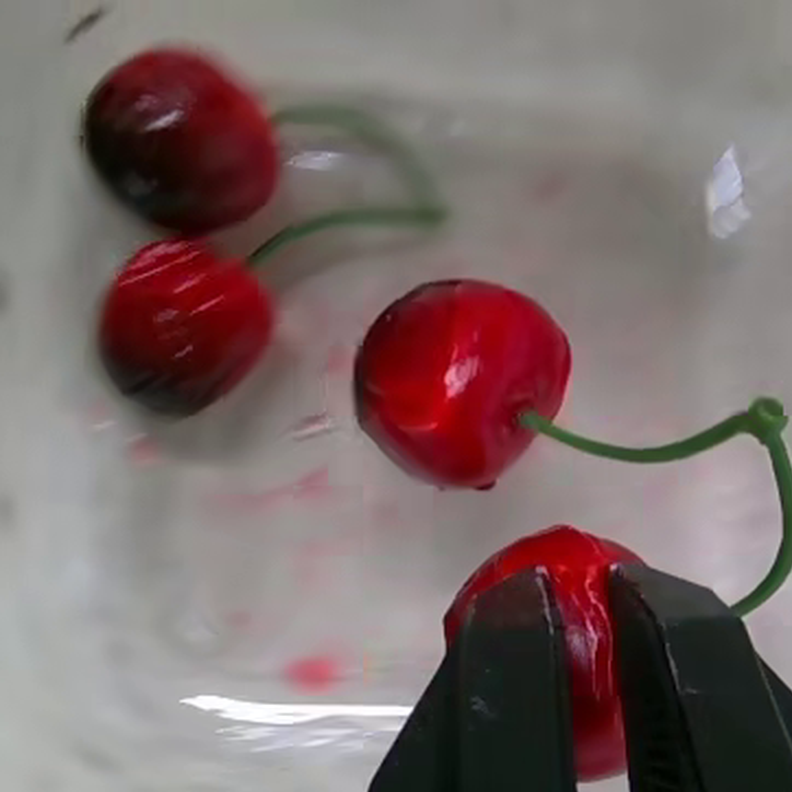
How far should the jaws open to grab the red cherry at column 462, row 355? Give it in metres.
0.029 meters, roughly.

Could you estimate how far the green stem at column 423, row 213 is from the camera? Give it in metres.
0.170 meters from the camera.

Work out how far the glossy round cherry at column 180, row 138 is from the camera's viewpoint. Give it in metres.
Somewhere near 0.140 meters.

